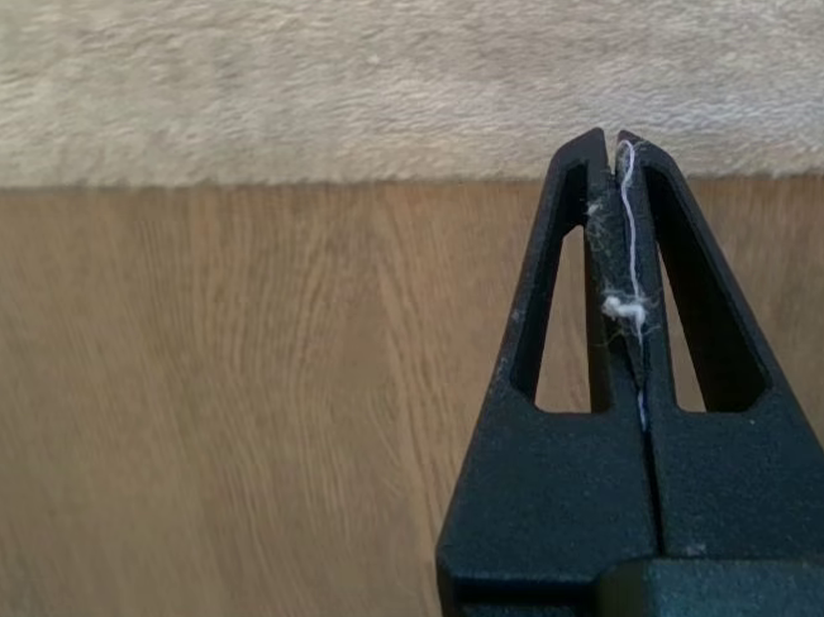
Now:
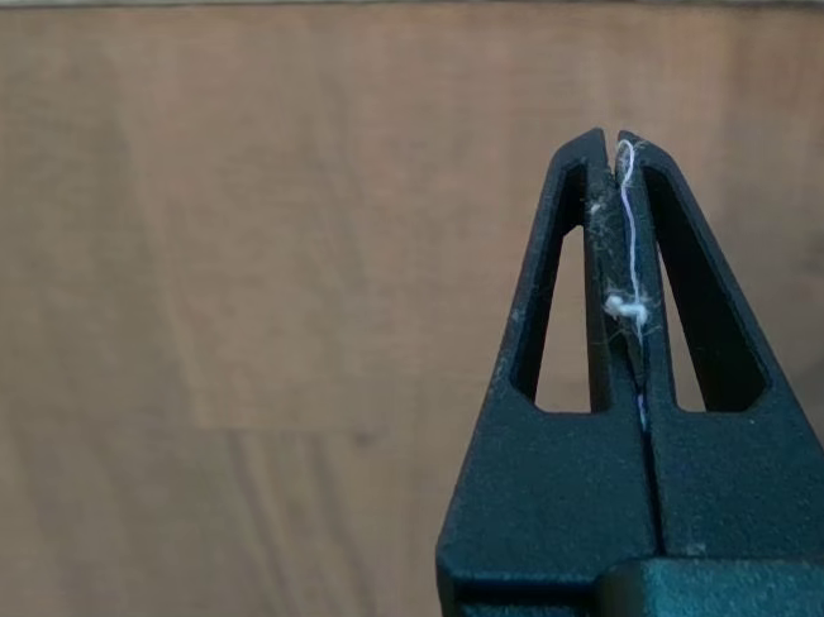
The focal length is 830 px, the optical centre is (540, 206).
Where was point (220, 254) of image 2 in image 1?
[466, 402]
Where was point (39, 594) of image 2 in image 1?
out of view
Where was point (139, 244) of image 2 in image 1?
[382, 394]
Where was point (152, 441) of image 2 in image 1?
[368, 565]
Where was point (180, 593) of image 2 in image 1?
out of view
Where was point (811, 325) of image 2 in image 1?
out of view
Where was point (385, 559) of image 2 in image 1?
out of view
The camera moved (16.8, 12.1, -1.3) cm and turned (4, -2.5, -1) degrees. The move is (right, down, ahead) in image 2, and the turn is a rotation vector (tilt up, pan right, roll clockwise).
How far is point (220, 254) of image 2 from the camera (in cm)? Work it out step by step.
Same point in image 1: (466, 402)
Lens distortion: small
Corrected for the turn = (466, 402) rotated by (-4, 2.5, 1) degrees = (497, 463)
Disparity in x = 497 - 220 = 277 px
Pixels from centre = 497 - 540 = -43 px
Depth = (focal length × move right - pixels from centre × move ahead) / disparity = (830 × 16.8 - (-43) × (-1.3)) / 277 = (13944 - 55.9) / 277 = 13888.1 / 277 = 50.1 cm
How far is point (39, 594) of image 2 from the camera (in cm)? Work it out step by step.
Same point in image 1: out of view, so can't triangulate
Estimated depth ≈ 62.7 cm
